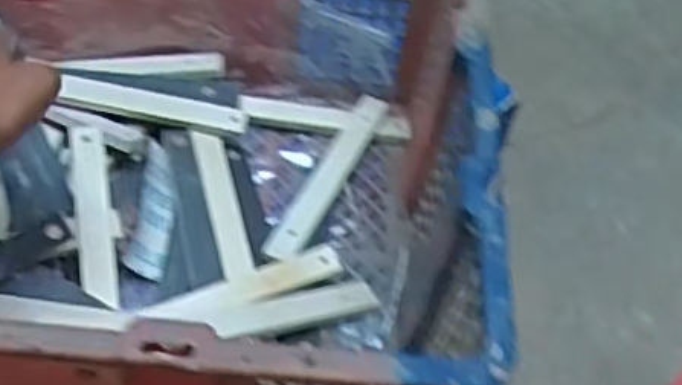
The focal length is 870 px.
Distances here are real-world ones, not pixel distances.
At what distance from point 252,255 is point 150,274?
0.226 ft

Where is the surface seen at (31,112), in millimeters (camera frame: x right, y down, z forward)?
(-148, -38, 414)

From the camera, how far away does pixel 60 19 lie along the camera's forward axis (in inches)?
25.68

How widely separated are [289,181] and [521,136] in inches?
21.25

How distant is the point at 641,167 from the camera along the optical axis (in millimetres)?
1096

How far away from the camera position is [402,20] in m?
0.651

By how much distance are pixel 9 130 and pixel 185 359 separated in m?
0.134

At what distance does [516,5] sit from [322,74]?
649mm

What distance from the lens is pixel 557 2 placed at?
1271mm

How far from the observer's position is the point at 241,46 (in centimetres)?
66.9

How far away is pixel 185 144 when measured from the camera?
2.058ft

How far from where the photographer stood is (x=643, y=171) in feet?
3.580

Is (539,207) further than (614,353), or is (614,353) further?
(539,207)

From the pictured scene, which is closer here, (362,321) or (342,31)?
(362,321)

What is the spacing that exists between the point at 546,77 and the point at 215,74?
25.79 inches

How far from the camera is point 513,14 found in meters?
1.237

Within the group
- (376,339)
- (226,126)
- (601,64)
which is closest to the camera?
(376,339)

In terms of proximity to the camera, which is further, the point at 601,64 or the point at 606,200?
the point at 601,64

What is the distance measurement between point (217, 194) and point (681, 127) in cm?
75.0

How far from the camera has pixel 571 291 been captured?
0.967 metres

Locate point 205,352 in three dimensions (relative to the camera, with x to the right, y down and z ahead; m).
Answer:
(-0.060, 0.070, 0.383)

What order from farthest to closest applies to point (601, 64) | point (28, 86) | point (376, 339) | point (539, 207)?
point (601, 64) → point (539, 207) → point (376, 339) → point (28, 86)

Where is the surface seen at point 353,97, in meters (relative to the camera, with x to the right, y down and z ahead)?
(0.010, -0.075, 0.685)
